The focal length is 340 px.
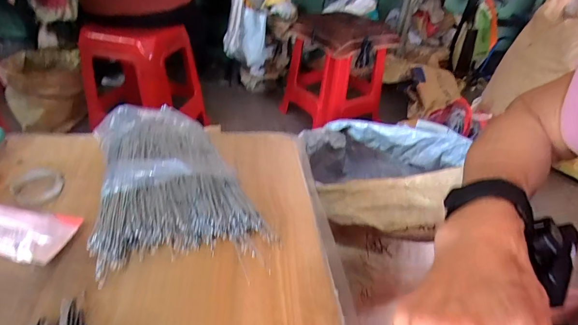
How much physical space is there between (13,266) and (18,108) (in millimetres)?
1511

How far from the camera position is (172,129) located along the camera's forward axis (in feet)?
1.41

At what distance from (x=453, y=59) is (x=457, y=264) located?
6.687 feet

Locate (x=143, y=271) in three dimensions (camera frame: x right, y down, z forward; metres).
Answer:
(-0.126, 0.094, 0.294)

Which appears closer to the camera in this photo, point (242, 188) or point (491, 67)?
point (242, 188)

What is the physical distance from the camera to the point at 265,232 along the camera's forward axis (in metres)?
0.34

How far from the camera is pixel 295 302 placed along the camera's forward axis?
285 millimetres

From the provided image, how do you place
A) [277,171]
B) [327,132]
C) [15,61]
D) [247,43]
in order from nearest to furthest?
[277,171], [327,132], [15,61], [247,43]

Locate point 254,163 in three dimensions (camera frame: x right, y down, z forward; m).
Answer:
(-0.043, 0.002, 0.428)

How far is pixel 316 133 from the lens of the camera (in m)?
0.72

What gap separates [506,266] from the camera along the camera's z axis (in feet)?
0.68

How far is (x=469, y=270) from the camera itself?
21.0 centimetres

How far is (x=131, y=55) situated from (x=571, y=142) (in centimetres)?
125.5

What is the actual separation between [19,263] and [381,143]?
0.63 metres

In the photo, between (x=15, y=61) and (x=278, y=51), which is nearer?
(x=15, y=61)

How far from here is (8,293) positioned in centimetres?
26.9

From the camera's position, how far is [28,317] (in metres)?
0.25

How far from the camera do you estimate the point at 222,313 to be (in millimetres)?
271

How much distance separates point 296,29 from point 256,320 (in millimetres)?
1606

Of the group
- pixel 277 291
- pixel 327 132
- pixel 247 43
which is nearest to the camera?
pixel 277 291

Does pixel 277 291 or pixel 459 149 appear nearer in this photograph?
pixel 277 291

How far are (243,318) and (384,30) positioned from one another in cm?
157.9

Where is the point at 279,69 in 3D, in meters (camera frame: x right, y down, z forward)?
(-0.061, -0.567, 2.078)
